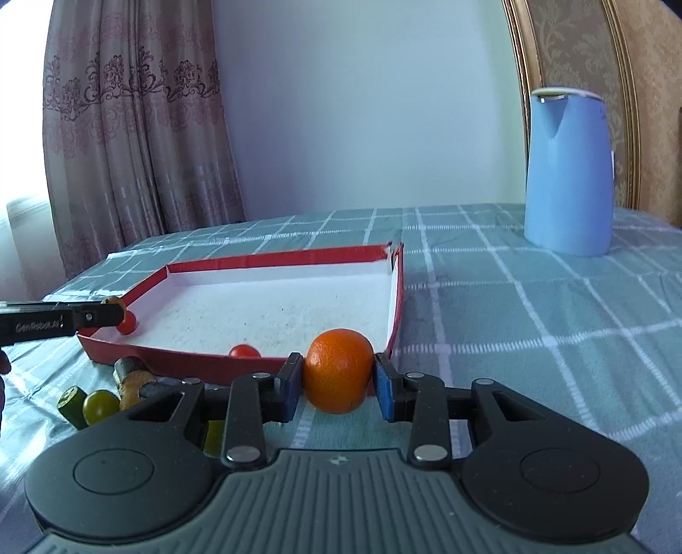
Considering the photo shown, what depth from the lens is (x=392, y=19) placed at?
828 millimetres

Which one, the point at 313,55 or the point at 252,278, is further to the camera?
the point at 313,55

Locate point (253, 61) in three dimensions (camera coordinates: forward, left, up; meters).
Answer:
(1.098, 0.368, 0.965)

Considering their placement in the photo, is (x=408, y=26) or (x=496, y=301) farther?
(x=408, y=26)

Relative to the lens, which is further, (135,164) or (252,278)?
(135,164)

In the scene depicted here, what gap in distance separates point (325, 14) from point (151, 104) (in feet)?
2.45

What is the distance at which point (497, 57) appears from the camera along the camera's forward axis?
0.75 m

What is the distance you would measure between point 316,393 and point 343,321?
16.1cm

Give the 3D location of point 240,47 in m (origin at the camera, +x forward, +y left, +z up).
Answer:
(1.085, 0.439, 1.057)

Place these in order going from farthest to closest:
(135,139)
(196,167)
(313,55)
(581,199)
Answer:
1. (196,167)
2. (313,55)
3. (135,139)
4. (581,199)

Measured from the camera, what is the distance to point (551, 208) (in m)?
0.36

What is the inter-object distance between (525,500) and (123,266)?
2.386ft

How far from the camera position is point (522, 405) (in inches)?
2.77

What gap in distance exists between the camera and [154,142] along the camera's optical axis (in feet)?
3.19

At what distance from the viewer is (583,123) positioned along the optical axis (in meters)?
0.28

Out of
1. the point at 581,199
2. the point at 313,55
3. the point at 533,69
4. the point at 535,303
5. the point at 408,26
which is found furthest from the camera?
the point at 313,55

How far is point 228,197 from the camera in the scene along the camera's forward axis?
4.644 ft

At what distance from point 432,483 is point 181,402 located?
0.06 m

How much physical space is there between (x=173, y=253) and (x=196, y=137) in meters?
0.88

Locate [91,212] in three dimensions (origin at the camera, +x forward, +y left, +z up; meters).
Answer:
(0.845, 0.865, 0.252)

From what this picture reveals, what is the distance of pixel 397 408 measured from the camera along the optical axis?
9.1 centimetres

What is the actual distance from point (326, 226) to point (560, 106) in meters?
0.45

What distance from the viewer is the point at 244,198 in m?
1.44
